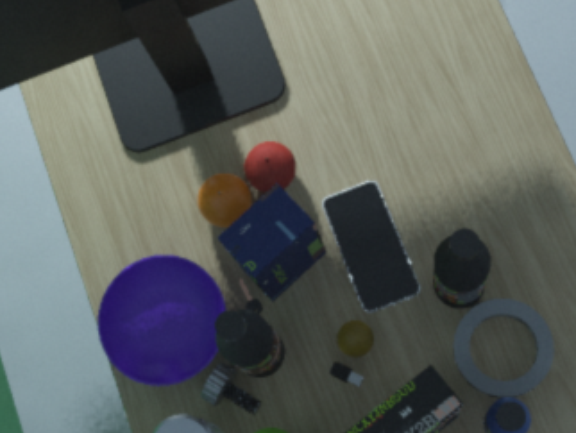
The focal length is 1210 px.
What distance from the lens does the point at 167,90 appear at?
1.519m

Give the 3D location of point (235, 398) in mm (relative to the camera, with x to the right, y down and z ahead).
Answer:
(-61, 209, 1402)

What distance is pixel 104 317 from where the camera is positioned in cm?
144.7

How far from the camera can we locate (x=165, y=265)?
1.458 meters

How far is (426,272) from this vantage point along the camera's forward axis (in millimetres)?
1441

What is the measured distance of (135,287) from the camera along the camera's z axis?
4.805 ft

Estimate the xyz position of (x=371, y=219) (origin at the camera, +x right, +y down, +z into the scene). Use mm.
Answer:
(99, 3, 1454)

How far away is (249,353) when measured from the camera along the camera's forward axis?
128.2 cm

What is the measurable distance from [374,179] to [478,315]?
20.7cm

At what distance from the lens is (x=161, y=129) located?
4.946 feet

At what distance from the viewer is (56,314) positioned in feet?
7.168

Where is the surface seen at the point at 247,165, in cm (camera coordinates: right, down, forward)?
(-4.8, -6.1, 144.5)

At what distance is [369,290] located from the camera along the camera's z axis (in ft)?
4.709
